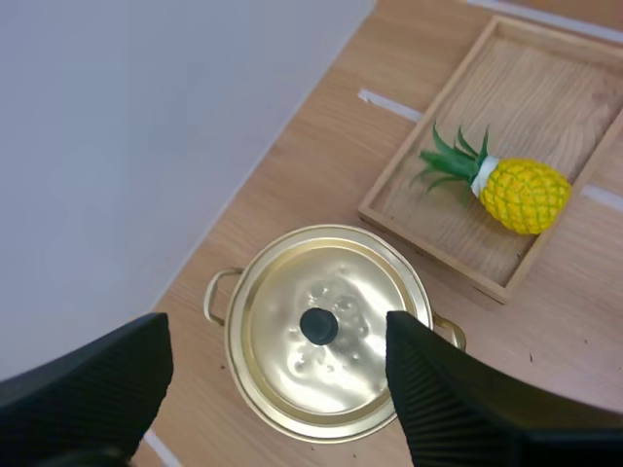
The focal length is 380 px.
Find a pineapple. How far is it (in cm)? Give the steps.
Location: (524, 194)
Endpoints: (438, 151), (561, 210)
Size in pixels = √((561 − 438)² + (210 − 151)²) = 136 px
Physical size ≈ 10.9 cm
Depth = focal length × physical size / size in pixels = 380 × 10.9 / 136 = 30.5 cm
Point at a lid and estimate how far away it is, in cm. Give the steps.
Location: (312, 301)
Endpoints: (283, 431), (364, 231)
Size in pixels = √((364 − 283)² + (431 − 231)²) = 216 px
Physical size ≈ 17.1 cm
Depth = focal length × physical size / size in pixels = 380 × 17.1 / 216 = 30.1 cm
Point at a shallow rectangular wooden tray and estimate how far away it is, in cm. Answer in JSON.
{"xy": [543, 87], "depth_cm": 37.7}
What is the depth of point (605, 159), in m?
0.348
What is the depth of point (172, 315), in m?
0.431
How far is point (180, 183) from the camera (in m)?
0.376
